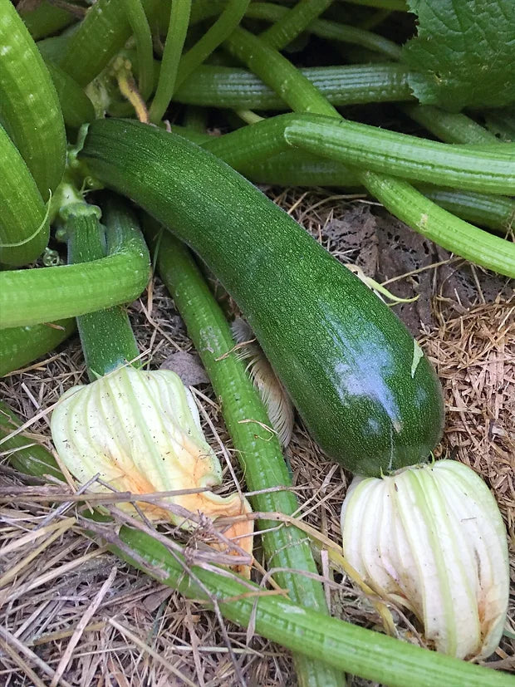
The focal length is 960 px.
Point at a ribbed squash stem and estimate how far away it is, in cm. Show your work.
Pixel: (321, 76)
Edges: (177, 90), (408, 83)
Apparent span = √((408 - 177)² + (90 - 83)²) = 231 px
Physical span ≈ 13.5 cm
Depth = focal length × physical span / apparent span = 960 × 13.5 / 231 = 56.1 cm
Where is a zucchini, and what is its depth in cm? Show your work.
Pixel: (286, 298)
Edges: (111, 119), (430, 450)
Apparent span = √((430 - 111)² + (450 - 119)²) = 460 px
Physical span ≈ 23.0 cm
Depth = focal length × physical span / apparent span = 960 × 23.0 / 460 = 48.0 cm
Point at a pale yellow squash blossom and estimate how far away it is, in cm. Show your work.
Pixel: (145, 447)
Edges: (69, 390), (252, 527)
Apparent span = √((252 - 69)² + (527 - 390)²) = 229 px
Physical span ≈ 10.9 cm
Depth = focal length × physical span / apparent span = 960 × 10.9 / 229 = 45.7 cm
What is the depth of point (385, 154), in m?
0.49
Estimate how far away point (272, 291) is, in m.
0.48
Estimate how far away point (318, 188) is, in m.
0.58
